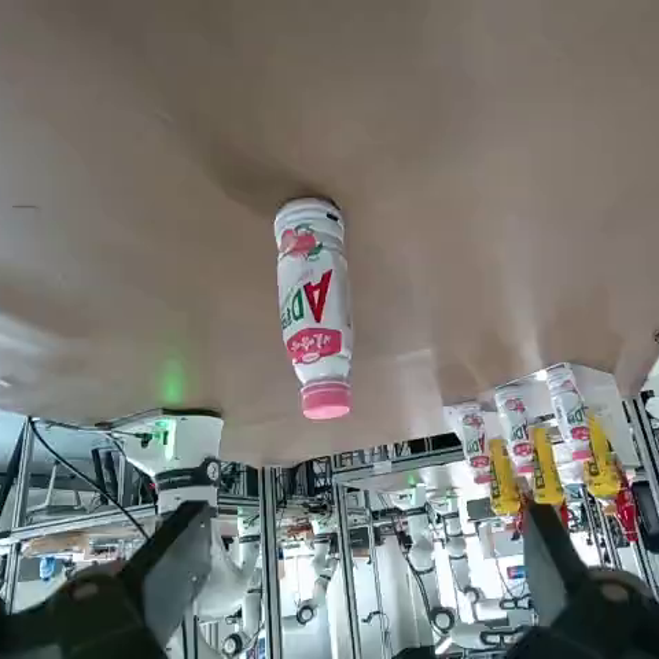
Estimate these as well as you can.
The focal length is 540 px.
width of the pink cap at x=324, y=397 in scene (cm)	4
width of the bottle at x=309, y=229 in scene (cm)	6
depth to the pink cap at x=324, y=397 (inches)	17
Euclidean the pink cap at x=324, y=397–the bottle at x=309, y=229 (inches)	6
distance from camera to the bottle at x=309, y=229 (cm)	48
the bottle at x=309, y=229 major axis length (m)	0.20
